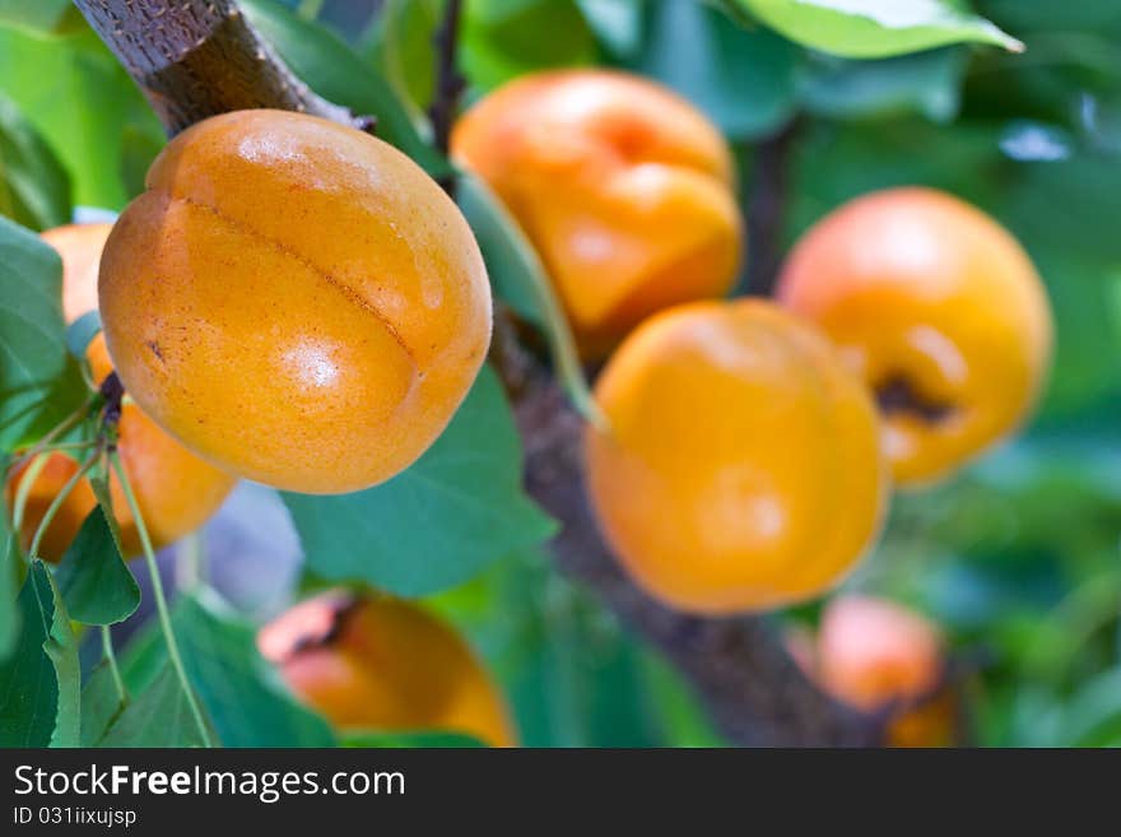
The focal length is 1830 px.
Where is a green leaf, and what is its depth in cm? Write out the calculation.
Location: (431, 510)
Edge pixels: (314, 571), (520, 459)
Size in the image = √((520 - 314)² + (571 - 459)²) = 234 px
True size ≈ 3.4 cm
Depth = focal length × true size / size in the image = 1830 × 3.4 / 234 = 26.6 cm
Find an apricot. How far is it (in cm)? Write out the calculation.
Location: (296, 301)
Edge pixels: (147, 182), (449, 419)
Size in the image = √((449 - 147)² + (419 - 182)²) = 384 px
True size ≈ 4.2 cm
Depth = focal length × true size / size in the image = 1830 × 4.2 / 384 = 20.0 cm
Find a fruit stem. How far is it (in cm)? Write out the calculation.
Location: (161, 600)
Edge pixels: (115, 450), (207, 745)
Size in the image = √((207 - 115)² + (745 - 450)²) = 309 px
True size ≈ 4.0 cm
Depth = focal length × true size / size in the image = 1830 × 4.0 / 309 = 23.7 cm
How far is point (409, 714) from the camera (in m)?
0.331
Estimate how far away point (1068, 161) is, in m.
0.398
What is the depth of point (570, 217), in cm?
30.8
